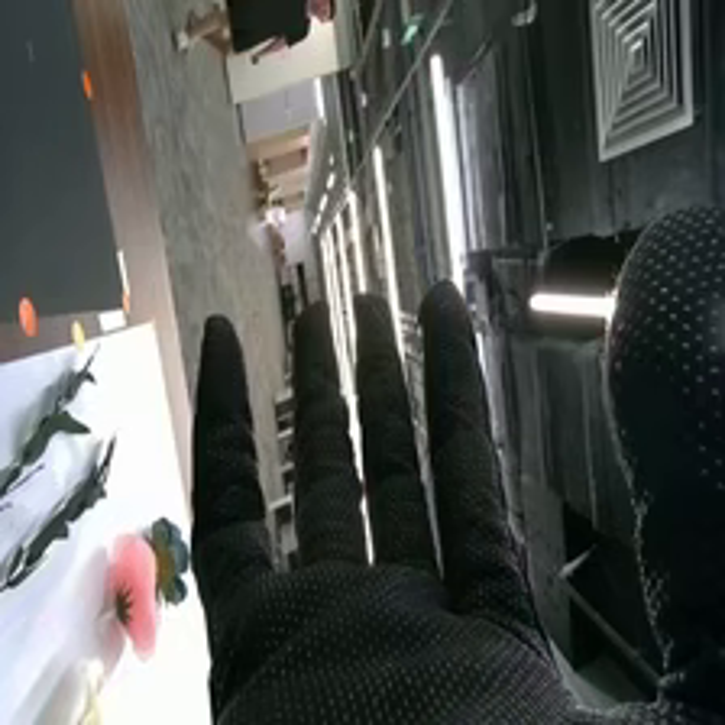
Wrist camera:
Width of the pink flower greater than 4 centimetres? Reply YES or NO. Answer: NO
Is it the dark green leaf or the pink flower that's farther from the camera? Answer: The dark green leaf
